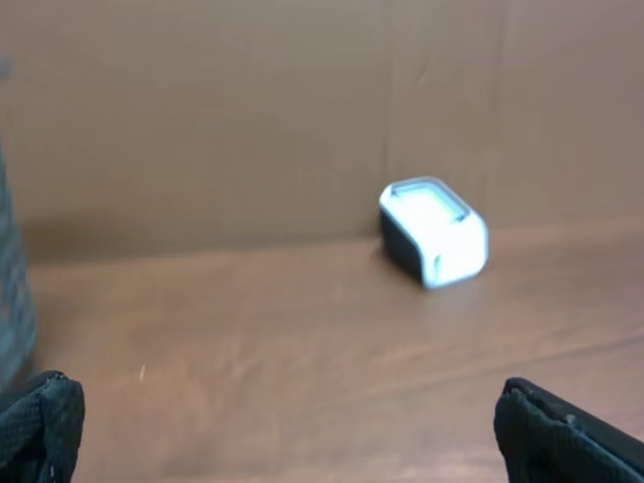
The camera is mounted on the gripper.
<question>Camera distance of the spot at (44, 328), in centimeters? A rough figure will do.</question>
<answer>47 centimeters.</answer>
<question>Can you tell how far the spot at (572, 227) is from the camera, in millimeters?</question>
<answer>663 millimeters.</answer>
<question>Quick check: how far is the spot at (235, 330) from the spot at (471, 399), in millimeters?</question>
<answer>237 millimeters.</answer>
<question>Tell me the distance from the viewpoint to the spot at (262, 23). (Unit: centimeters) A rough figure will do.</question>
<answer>53 centimeters.</answer>
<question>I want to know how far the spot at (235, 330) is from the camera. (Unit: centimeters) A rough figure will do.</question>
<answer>46 centimeters.</answer>
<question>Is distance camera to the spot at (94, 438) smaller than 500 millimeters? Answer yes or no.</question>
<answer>Yes.</answer>
